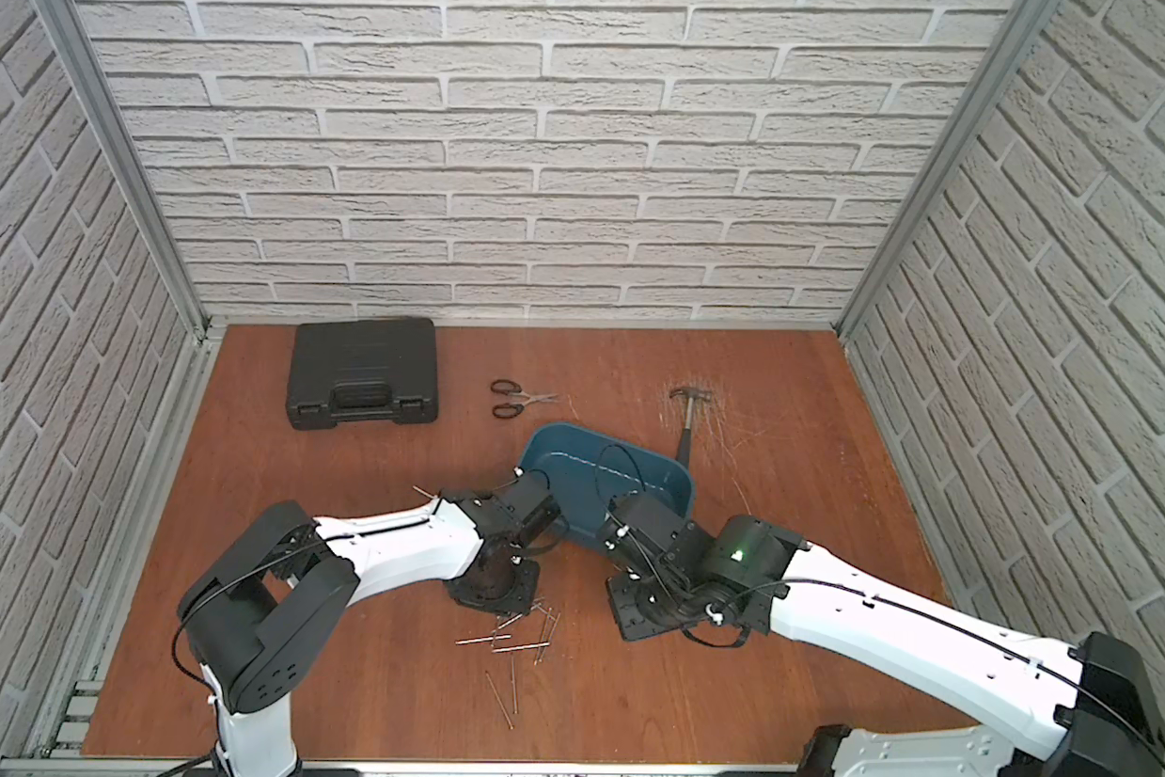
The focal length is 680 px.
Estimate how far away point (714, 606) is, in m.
0.538
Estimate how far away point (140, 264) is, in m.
1.085
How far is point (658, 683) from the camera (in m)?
0.847
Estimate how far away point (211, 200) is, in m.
1.078
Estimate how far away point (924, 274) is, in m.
1.062
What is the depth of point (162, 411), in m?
1.154
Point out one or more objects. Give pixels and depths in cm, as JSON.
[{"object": "black handled scissors", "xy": [505, 409], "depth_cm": 111.1}, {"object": "black plastic tool case", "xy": [343, 370], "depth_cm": 110.5}, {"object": "hammer with black handle", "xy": [692, 396], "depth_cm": 112.2}, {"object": "teal plastic storage box", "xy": [585, 472], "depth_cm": 104.1}]
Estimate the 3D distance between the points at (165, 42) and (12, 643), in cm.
76.7
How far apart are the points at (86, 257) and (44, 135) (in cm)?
15.9
